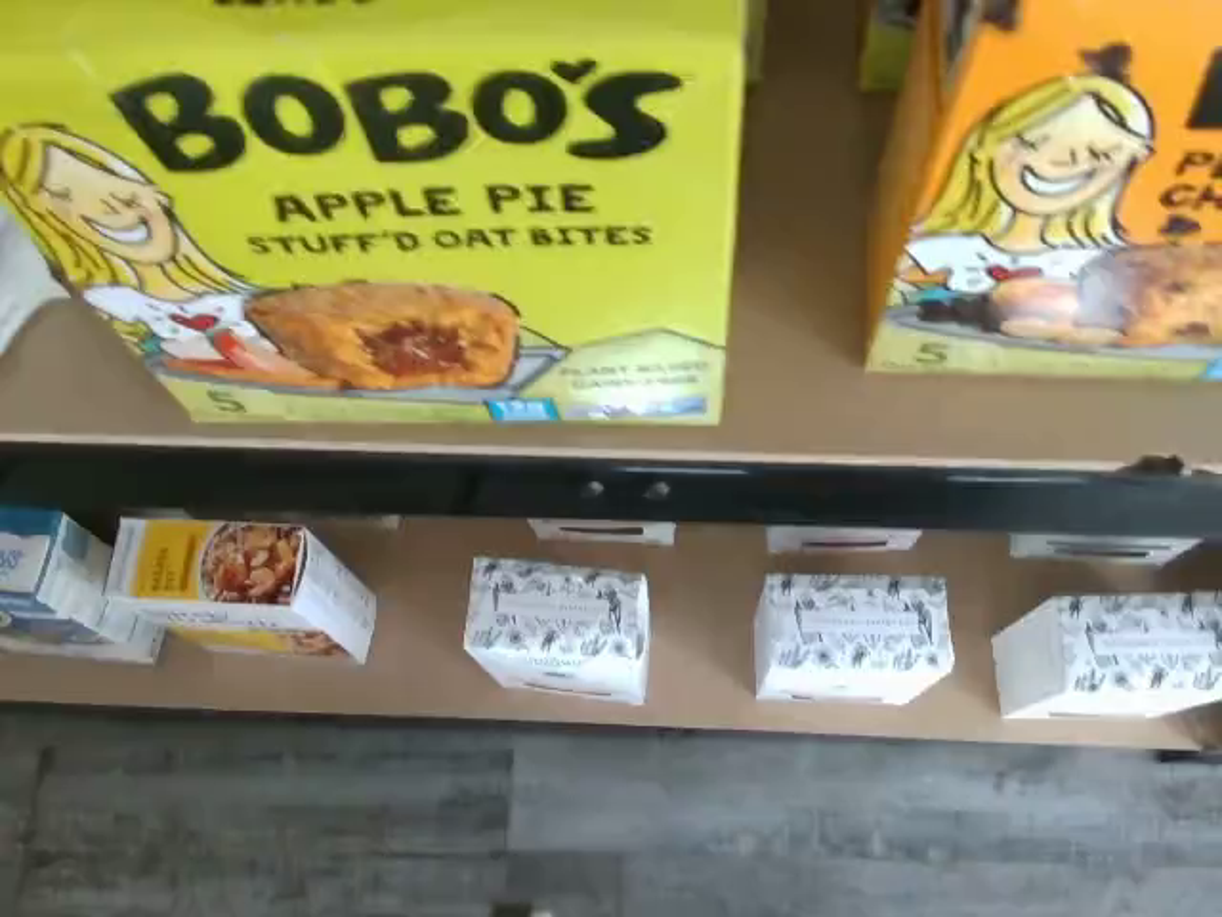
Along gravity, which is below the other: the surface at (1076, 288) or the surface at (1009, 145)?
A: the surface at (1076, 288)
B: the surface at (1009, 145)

A

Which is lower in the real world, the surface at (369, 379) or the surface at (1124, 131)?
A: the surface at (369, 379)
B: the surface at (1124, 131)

A

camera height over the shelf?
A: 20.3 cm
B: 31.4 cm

B

